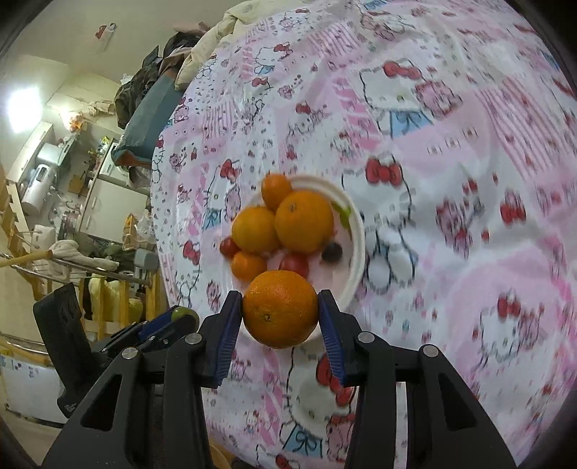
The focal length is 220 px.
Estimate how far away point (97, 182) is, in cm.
186.5
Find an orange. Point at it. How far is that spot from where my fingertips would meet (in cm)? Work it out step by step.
Where the fingertips would meet: pixel (282, 301), depth ≈ 12.9 cm
Orange: pixel (280, 308), depth ≈ 10.6 cm
Ahead = object depth - fingertip depth = 10.6 - 12.9 = -2.3 cm
Right of the fingertips ≈ -0.1 cm
Down from the fingertips ≈ -0.3 cm
Total distance = √(ahead² + right² + down²) = √((-2.3)² + (-0.1)² + (-0.3)²) = 2.3 cm
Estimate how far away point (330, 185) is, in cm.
22.7
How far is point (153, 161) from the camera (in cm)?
47.0
